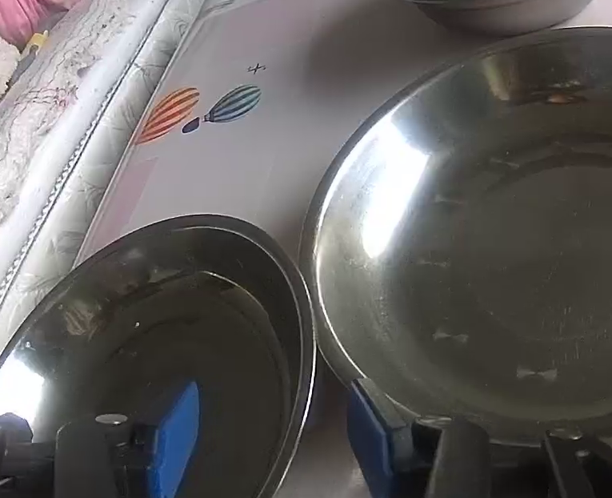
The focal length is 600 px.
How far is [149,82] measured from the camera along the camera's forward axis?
0.64 meters

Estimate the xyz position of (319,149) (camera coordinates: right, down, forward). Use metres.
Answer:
(0.008, -0.057, 0.339)

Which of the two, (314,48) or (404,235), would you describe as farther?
(314,48)

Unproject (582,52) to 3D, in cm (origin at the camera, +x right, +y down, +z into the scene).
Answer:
(12.6, -8.9, 24.1)

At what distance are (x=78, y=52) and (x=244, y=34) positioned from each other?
0.627 ft

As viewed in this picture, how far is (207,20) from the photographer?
56.6 centimetres

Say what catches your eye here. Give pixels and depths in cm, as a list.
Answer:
- wide steel dish (566, 237): 22.3 cm

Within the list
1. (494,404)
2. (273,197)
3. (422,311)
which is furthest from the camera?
(273,197)

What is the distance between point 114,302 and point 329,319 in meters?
0.12

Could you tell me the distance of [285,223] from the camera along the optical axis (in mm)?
311

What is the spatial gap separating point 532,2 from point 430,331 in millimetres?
184

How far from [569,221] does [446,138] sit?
6.9 cm

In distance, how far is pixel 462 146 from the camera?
26.2 cm

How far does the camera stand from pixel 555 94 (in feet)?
0.81

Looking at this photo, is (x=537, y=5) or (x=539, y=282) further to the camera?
(x=537, y=5)

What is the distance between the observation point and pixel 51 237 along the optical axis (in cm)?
47.5

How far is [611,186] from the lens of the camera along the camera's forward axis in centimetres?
22.4

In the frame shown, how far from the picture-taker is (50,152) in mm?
476
